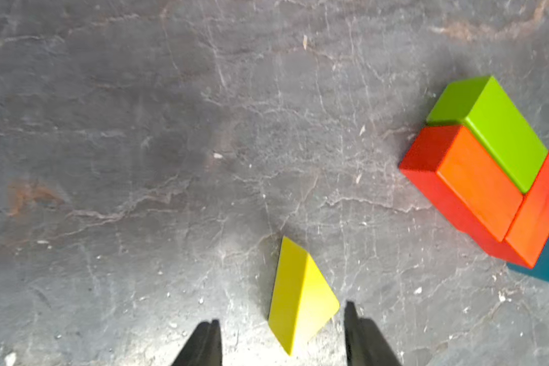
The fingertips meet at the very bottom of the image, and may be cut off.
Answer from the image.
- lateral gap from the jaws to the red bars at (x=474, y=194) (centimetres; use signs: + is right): 10.0
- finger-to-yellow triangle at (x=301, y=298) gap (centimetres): 5.3
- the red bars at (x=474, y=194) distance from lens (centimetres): 17.5
